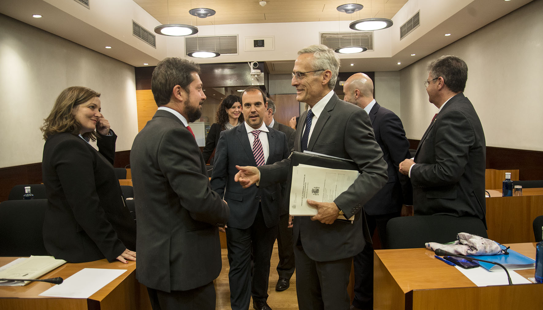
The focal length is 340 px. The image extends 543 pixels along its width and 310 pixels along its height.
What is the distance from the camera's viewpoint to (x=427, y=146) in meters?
2.15

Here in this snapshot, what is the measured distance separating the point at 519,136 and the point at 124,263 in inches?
229

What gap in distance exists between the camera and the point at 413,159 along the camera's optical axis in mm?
2389

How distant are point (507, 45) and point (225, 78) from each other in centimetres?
568

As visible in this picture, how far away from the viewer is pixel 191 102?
1.62 m

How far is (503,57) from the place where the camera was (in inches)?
218

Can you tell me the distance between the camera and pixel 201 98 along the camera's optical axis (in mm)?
1661

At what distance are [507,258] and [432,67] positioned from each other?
125cm

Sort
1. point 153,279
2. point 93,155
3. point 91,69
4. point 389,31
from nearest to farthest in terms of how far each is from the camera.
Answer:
point 153,279
point 93,155
point 91,69
point 389,31

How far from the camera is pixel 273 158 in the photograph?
2695 mm

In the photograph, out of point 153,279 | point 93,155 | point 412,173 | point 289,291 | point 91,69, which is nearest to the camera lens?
point 153,279

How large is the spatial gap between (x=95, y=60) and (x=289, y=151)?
571 centimetres

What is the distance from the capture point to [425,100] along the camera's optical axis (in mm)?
8430

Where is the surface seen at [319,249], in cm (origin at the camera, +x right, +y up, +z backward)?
(23, -46, -169)

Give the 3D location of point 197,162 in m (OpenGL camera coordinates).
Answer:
(-0.32, -0.03, -1.50)

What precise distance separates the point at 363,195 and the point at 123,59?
7549 mm

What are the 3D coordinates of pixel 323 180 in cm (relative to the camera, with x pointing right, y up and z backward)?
(25, -12, -163)

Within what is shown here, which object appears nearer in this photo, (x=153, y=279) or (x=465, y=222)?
(x=153, y=279)

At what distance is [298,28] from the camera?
8086 mm

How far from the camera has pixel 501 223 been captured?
3205 mm

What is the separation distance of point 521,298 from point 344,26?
7.68m

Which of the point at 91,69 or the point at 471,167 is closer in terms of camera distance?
the point at 471,167

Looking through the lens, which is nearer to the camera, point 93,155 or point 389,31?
point 93,155
